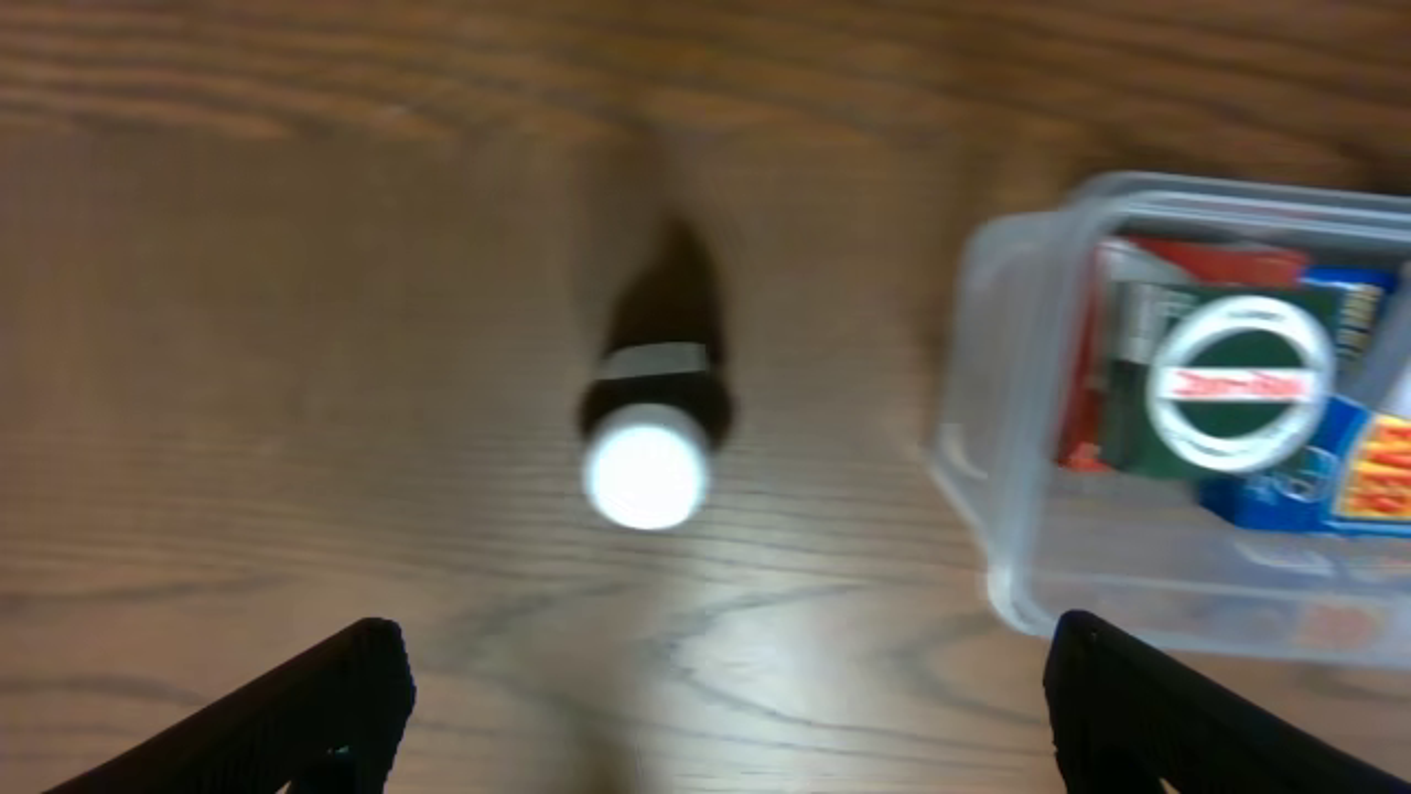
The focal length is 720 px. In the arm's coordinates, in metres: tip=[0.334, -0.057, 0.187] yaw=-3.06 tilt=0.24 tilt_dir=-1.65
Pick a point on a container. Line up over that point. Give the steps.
Container: at (1105, 543)
Going straight down, the gripper lands at: (694, 457)
Gap right in the picture ≈ 0.183 m
Gap up in the picture ≈ -0.073 m
Picture right, in the arm's axes = (cos(yaw), sin(yaw)) = (cos(-3.06), sin(-3.06)) = (-0.997, -0.082)
Picture up, in the arm's axes = (-sin(yaw), cos(yaw)) = (0.082, -0.997)
Move = gap right × picture right + gap up × picture up = 0.183 × (-0.997, -0.082) + (-0.073) × (0.082, -0.997) = (-0.188, 0.058) m
Goal = tip + move = (0.334, -0.057) + (-0.188, 0.058) = (0.146, 0.001) m
Length of the move = √((-0.188)² + 0.058²) = 0.197 m
Already lined up (within 0.02 m)? 0.197 ≥ 0.02, so no
